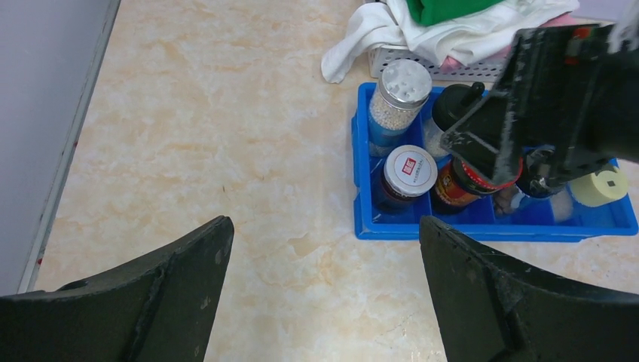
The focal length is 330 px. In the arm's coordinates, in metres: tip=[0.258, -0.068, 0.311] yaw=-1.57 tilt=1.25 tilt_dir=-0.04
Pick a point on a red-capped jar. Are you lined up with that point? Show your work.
Red-capped jar: at (460, 188)
Going straight down, the gripper lands at: (300, 279)
Gap right in the picture ≈ 0.177 m
Gap up in the picture ≈ 0.094 m
Picture right, in the arm's axes = (cos(yaw), sin(yaw)) = (cos(-1.57), sin(-1.57)) = (0.001, -1.000)
Picture up, in the arm's axes = (-sin(yaw), cos(yaw)) = (1.000, 0.001)
Move = gap right * picture right + gap up * picture up = 0.177 * (0.001, -1.000) + 0.094 * (1.000, 0.001) = (0.094, -0.177) m
New position = tip + move = (0.258, -0.068) + (0.094, -0.177) = (0.352, -0.245) m
Length of the move = sqrt(0.094^2 + (-0.177)^2) = 0.200 m
Lined up (within 0.02 m)? 0.200 >= 0.02, so no
